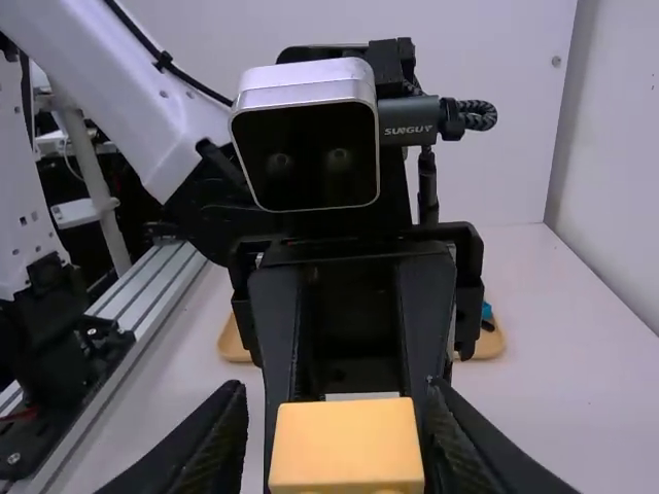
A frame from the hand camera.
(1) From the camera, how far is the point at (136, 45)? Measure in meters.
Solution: ~0.235 m
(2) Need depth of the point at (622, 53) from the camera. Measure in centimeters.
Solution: ~60.7 cm
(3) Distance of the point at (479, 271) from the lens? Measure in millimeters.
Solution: ~160 mm
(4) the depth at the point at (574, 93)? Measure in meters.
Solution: ~0.731 m
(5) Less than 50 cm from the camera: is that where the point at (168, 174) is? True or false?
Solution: true
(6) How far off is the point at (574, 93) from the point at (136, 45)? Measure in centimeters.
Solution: ~76.6 cm
